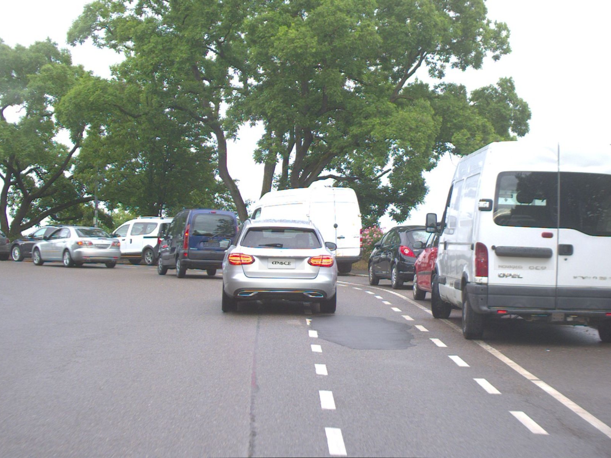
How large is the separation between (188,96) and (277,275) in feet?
127

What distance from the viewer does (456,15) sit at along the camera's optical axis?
4655 centimetres

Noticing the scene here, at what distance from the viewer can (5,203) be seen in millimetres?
66405

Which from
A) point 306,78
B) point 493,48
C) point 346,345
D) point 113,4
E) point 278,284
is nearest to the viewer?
point 346,345

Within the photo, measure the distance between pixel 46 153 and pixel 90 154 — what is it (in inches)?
265

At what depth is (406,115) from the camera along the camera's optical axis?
145 ft

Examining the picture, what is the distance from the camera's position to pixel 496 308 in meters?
15.5

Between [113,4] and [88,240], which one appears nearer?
[88,240]

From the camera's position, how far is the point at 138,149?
5637 cm

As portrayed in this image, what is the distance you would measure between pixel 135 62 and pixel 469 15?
1271 centimetres

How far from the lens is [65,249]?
4572 centimetres

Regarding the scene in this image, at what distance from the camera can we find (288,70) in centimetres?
4461

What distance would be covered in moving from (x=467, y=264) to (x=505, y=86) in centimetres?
3390

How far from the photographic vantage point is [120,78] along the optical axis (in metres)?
52.2

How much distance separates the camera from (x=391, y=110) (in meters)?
45.0

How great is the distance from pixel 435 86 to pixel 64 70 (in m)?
18.3

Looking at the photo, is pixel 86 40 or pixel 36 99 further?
pixel 36 99

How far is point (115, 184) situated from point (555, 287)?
165ft

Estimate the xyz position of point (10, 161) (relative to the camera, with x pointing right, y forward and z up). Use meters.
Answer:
(-12.89, 57.18, 2.93)

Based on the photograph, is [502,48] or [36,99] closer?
[502,48]

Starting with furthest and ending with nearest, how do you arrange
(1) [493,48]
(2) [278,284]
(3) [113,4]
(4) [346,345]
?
(3) [113,4] > (1) [493,48] > (2) [278,284] > (4) [346,345]

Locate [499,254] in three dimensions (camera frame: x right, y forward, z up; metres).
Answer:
(2.30, 15.52, -0.31)

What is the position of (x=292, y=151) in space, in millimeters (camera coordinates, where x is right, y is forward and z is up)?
(-442, 45579, 2679)
